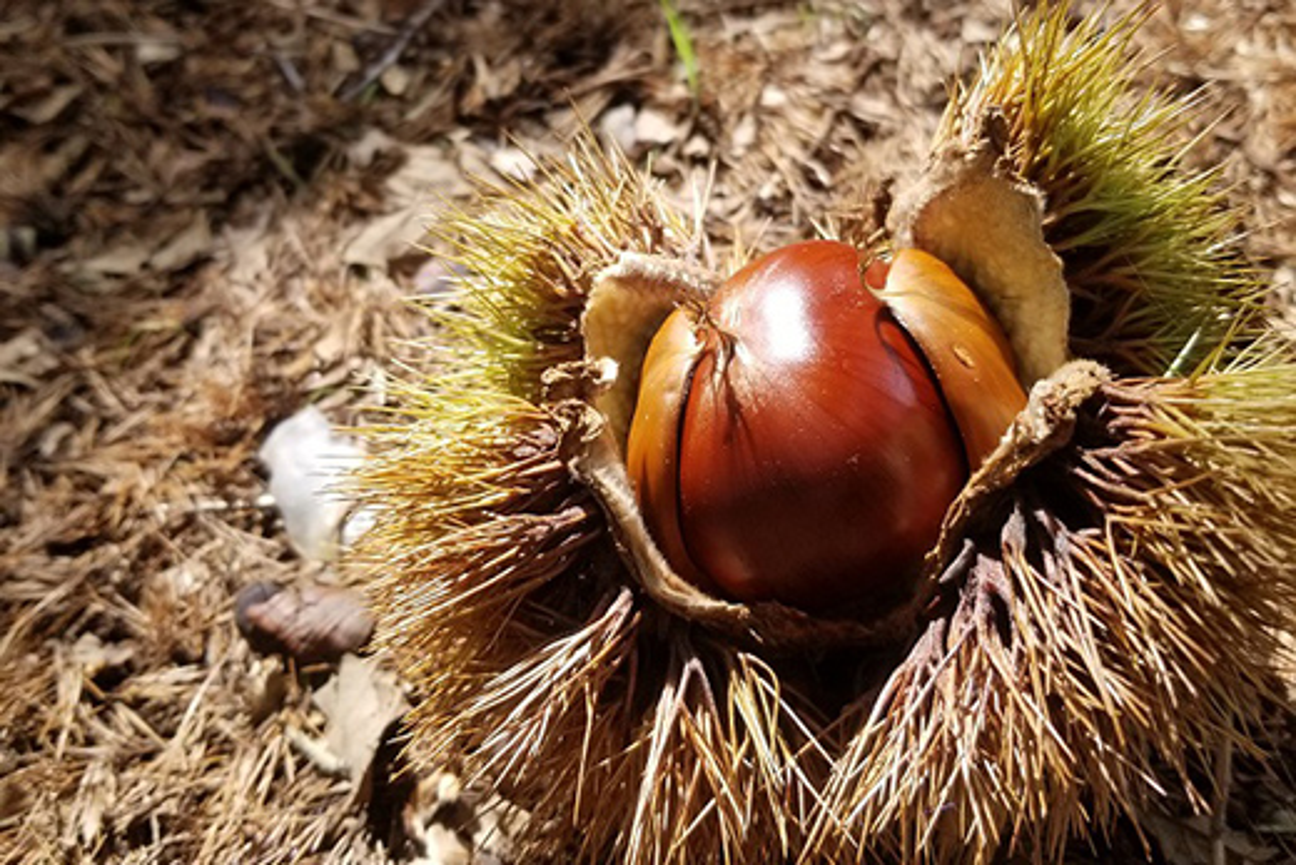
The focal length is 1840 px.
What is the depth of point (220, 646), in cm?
19.2
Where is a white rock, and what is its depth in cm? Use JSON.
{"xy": [310, 479], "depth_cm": 19.8}
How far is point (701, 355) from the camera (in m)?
0.150
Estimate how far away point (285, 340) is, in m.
0.213
